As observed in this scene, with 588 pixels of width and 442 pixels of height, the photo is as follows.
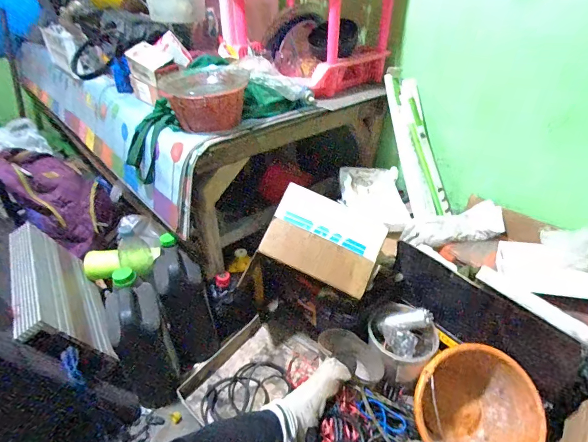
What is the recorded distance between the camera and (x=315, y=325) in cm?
99.2

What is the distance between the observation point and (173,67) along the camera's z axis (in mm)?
937

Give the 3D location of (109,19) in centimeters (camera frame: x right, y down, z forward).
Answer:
(-50.8, -55.4, 94.9)

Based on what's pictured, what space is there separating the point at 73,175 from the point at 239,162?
766mm

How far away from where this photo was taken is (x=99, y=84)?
1173mm

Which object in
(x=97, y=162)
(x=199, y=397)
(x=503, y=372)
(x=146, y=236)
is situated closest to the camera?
(x=503, y=372)

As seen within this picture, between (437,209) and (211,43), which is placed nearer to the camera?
(437,209)

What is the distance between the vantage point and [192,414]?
2.851ft

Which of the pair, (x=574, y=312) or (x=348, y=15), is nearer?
(x=574, y=312)

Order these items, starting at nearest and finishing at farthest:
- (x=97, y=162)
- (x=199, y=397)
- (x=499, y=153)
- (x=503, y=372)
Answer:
(x=503, y=372) → (x=199, y=397) → (x=499, y=153) → (x=97, y=162)

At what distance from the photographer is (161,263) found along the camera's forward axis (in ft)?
2.915

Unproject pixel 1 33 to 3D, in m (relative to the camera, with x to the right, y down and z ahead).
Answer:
(-1.421, -0.908, 1.674)

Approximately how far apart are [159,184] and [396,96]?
2.339 feet

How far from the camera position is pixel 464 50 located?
97.6 cm

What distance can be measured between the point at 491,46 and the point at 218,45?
2.769 feet

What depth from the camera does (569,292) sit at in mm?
789

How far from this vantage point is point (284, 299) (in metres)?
1.065

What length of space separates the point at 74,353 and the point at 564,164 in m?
1.280

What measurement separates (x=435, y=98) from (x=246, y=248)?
750 mm

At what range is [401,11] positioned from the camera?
3.300 feet

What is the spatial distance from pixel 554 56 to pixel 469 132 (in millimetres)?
265

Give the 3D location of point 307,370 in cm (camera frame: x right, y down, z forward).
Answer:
(3.7, 40.5, 93.7)

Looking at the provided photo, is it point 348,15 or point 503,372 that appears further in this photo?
point 348,15
